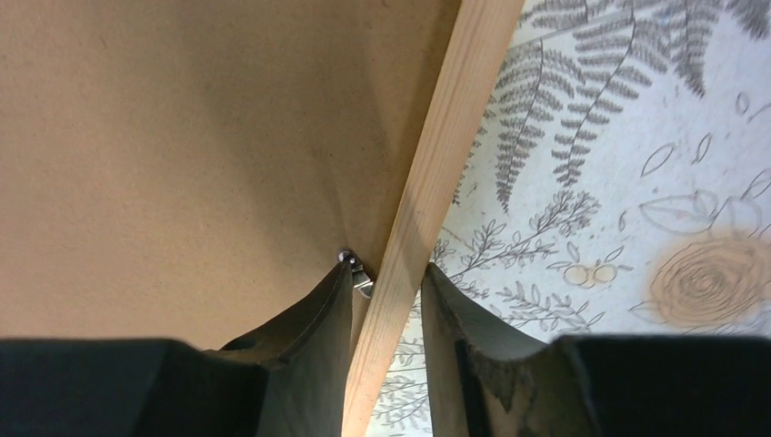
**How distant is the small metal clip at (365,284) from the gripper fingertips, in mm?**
The small metal clip at (365,284) lies roughly 14 mm from the fingertips.

